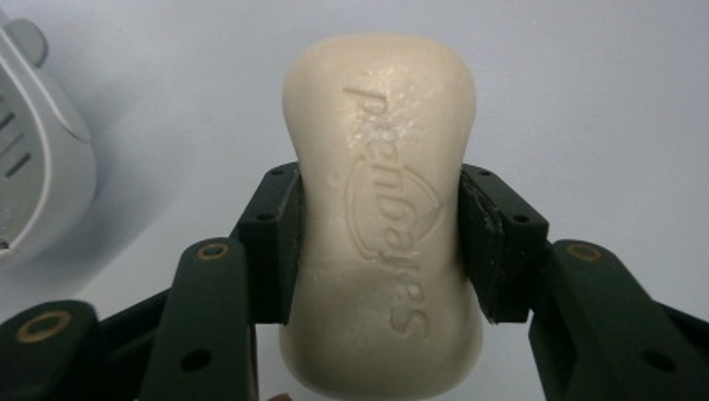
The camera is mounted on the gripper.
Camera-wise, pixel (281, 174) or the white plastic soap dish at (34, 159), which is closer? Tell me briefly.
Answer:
That would be pixel (281, 174).
